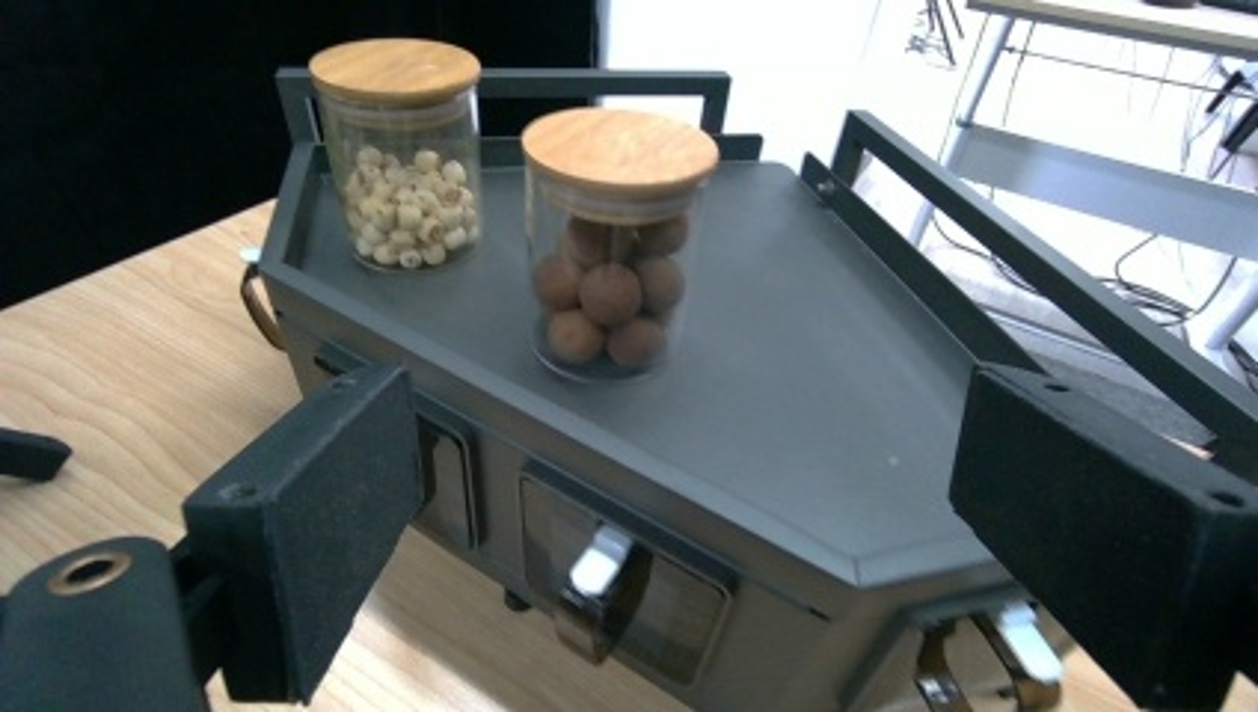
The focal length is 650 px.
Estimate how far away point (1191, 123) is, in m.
2.462
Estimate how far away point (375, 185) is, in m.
0.256
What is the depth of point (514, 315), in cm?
26.8
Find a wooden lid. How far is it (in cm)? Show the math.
Position in the image: (399, 72)
Endpoints: (313, 72), (479, 72)
Apparent size = 479 - 313 = 166 px
True size: about 6.0 cm
Depth = focal length * true size / apparent size = 650 * 6.0 / 166 = 23.5 cm
